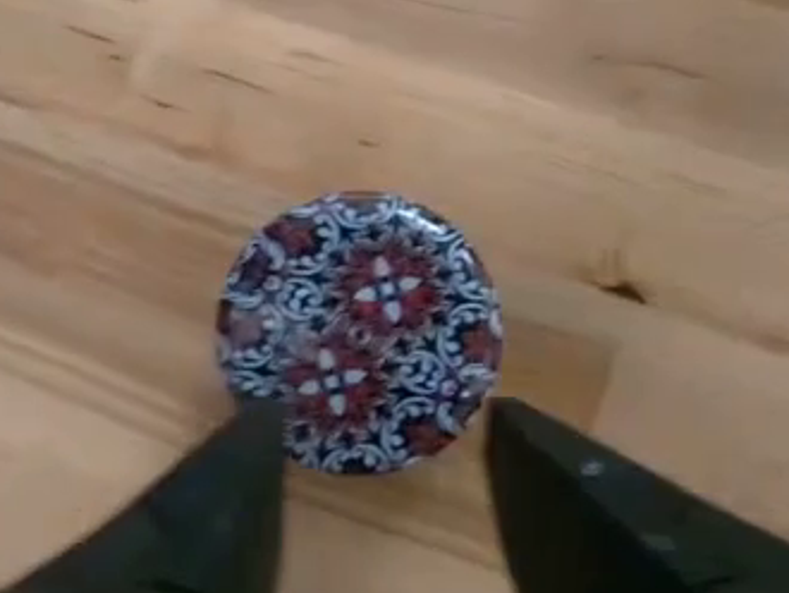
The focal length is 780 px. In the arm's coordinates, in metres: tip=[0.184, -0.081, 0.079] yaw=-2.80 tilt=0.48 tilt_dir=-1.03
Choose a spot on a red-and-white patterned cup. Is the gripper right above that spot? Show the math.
Red-and-white patterned cup: at (357, 331)
Spot straight below the gripper: (403, 414)
Error right in the image ≈ -0.010 m
Error up in the image ≈ 0.017 m
Image right, in the arm's axes = (cos(yaw), sin(yaw)) = (cos(-2.80), sin(-2.80)) = (-0.942, -0.335)
Image up, in the arm's axes = (-sin(yaw), cos(yaw)) = (0.335, -0.942)
Move = error right · image right + error up · image up = -0.010 · (-0.942, -0.335) + 0.017 · (0.335, -0.942) = (0.015, -0.013) m
Target = tip + move = (0.184, -0.081) + (0.015, -0.013) = (0.199, -0.094) m
Distance to move = √(0.015² + (-0.013)²) = 0.01985 m
Lined up (within 0.02 m)? 0.01985 < 0.02, so yes
